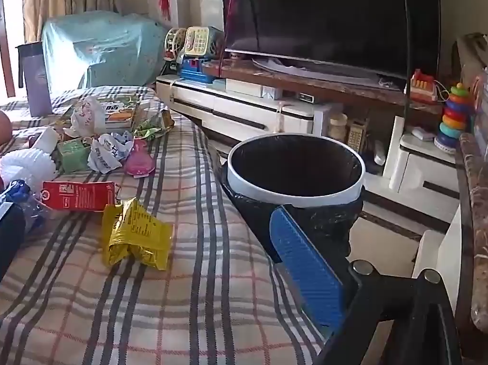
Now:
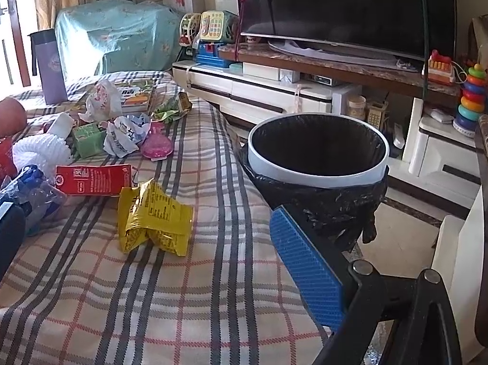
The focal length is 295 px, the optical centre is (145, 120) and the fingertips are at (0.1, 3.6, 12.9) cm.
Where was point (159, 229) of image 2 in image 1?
[140, 244]
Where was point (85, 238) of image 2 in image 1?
[70, 252]
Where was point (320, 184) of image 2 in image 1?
[294, 204]
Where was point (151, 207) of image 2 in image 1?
[133, 224]
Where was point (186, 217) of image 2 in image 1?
[166, 234]
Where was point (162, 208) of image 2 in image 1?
[143, 225]
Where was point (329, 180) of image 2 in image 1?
[304, 200]
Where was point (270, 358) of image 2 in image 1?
out of view
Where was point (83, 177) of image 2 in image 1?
[68, 193]
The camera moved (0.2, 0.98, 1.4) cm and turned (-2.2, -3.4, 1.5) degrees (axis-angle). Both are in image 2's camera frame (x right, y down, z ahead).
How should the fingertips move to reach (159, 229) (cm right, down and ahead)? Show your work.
In image 1: (140, 244)
Lens distortion: small
Without the rotation = (140, 244) rotated by (2.2, 3.4, -1.5) degrees = (161, 231)
Parallax in x = 161 - 159 = 2 px, too small to triangulate
Depth ≈ 23.2 cm
Right of the camera ≈ 1.1 cm
Down from the camera ≈ 9.0 cm
From the fingertips = (right, down, depth) - fingertips = (1.1, 9.0, 23.2) - (0.1, 3.6, 12.9) = (1.0, 5.4, 10.3) cm
If I closed now, would that point be between the fingertips? no
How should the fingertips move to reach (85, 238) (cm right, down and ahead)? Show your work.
In image 1: (70, 252)
Lens distortion: too large to triangulate
Depth ≈ 27.1 cm
Right of the camera ≈ -6.0 cm
Down from the camera ≈ 11.7 cm
From the fingertips = (right, down, depth) - fingertips = (-6.0, 11.7, 27.1) - (0.1, 3.6, 12.9) = (-6.1, 8.1, 14.2) cm
If I closed now, would that point be between the fingertips? no
